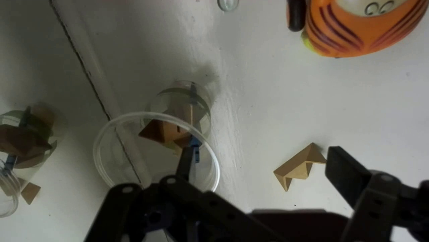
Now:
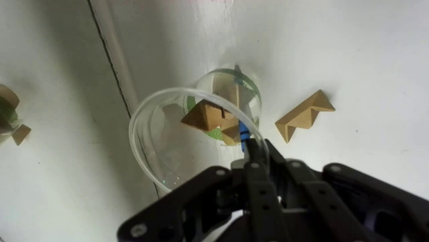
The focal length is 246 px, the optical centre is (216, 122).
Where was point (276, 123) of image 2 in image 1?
[274, 172]
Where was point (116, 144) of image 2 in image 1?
hidden
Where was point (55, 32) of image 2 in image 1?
[59, 107]
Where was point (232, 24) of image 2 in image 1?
[226, 94]
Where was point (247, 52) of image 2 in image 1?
[242, 116]
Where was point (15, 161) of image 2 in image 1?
[26, 215]
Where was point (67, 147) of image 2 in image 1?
[77, 201]
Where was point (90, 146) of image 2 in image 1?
[99, 199]
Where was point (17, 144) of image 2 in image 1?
[28, 203]
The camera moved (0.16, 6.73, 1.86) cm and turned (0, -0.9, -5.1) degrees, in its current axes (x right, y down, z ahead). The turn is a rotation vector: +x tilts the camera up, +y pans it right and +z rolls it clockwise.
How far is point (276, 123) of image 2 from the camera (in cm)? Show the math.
In image 1: (274, 172)
Lens distortion: small
Without the rotation = (274, 172) rotated by (0, 0.9, 5.1) degrees = (273, 177)
Disparity in y = 177 − 123 = 54 px
Pixels from centre = 177 − 122 = 55 px
Depth = (focal length × move down − pixels from centre × move ahead) ÷ disparity = (246 × 6.73 − 55 × 1.86) ÷ 54 = (1655.58 − 102.3) ÷ 54 = 1553.28 ÷ 54 = 28.8 cm
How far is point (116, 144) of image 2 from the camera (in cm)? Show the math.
In image 1: hidden, so can't triangulate
Depth ≈ 35.3 cm
